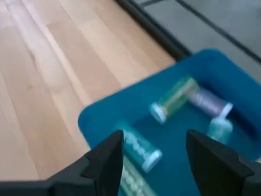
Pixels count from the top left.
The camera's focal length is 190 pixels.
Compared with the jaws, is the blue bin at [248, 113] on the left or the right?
right
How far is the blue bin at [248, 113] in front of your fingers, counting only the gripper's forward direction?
It's 4.6 inches.
